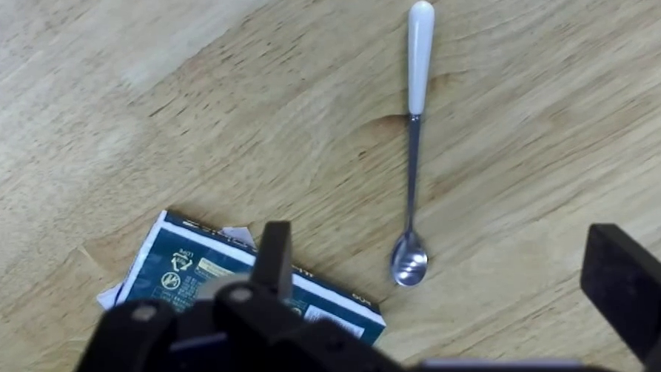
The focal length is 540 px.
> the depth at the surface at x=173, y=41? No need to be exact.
0.30 m from the camera.
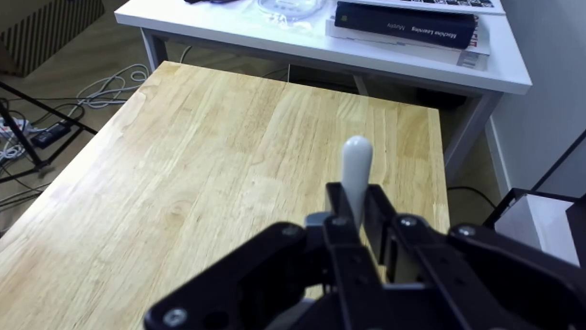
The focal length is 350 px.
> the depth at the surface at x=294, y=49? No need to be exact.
0.67 m from the camera.
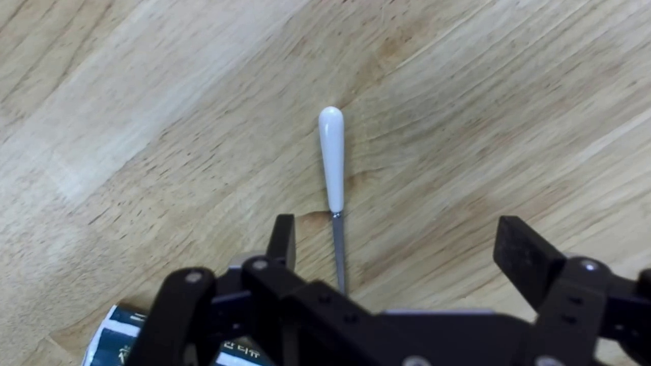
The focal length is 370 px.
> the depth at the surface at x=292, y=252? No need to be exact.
0.14 m from the camera.
